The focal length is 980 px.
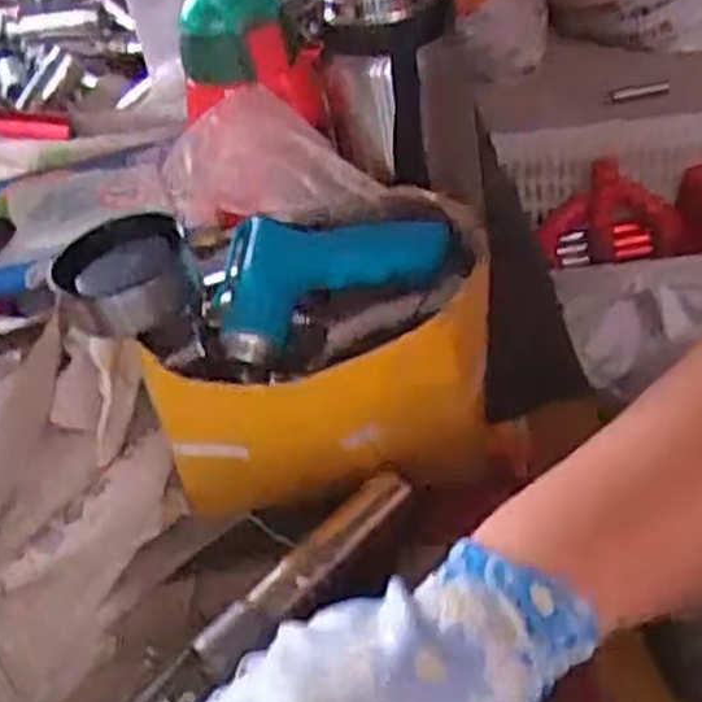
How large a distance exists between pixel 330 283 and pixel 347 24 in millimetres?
133

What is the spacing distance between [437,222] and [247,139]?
0.358ft

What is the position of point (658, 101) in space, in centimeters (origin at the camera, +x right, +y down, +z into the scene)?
(78.1, -63.3, 247.2)

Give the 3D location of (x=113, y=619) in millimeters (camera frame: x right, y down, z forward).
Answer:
(-111, 126, 464)

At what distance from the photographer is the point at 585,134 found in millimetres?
1462

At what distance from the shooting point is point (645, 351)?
91.6 centimetres

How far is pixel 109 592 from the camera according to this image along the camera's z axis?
47.1 cm

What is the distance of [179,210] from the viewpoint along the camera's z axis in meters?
0.602

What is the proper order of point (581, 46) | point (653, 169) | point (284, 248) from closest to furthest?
1. point (284, 248)
2. point (653, 169)
3. point (581, 46)

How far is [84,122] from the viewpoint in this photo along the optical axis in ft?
2.258

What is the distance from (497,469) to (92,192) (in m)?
0.306

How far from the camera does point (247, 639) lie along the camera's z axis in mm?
417

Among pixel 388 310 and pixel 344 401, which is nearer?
pixel 344 401

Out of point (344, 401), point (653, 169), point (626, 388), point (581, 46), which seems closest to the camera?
point (344, 401)

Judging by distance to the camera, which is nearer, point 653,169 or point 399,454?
point 399,454

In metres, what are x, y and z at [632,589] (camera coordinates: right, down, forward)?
(0.097, 0.082, 0.339)

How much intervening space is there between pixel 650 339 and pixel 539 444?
0.445 meters

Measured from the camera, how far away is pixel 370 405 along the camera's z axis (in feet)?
1.476

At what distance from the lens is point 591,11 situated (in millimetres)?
2633

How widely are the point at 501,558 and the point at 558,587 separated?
0.072 ft

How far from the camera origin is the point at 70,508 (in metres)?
0.522

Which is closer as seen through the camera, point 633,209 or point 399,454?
point 399,454

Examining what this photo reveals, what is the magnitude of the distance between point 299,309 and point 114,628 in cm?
18.0
